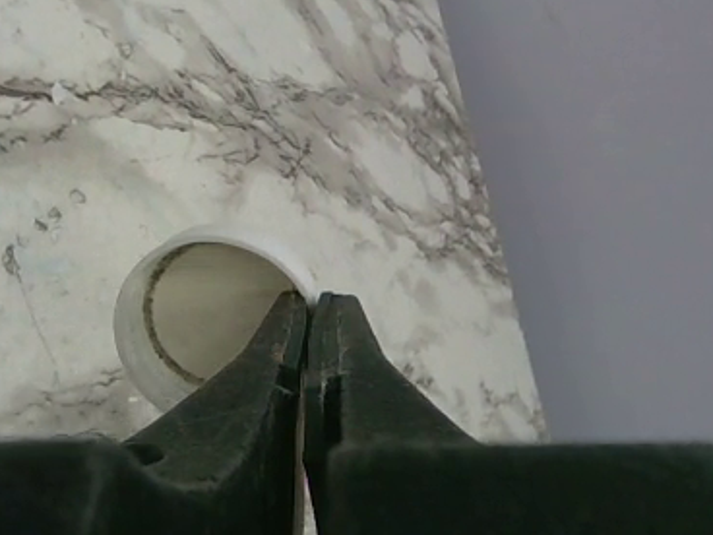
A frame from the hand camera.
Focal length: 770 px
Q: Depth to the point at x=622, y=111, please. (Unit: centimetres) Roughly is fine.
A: 57 cm
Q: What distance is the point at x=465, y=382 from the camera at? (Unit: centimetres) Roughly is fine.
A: 45 cm
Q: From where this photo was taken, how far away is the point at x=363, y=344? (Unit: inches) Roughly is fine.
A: 4 in
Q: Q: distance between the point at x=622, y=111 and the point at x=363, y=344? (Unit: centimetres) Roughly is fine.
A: 52 cm
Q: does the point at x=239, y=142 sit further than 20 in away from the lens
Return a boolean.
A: false
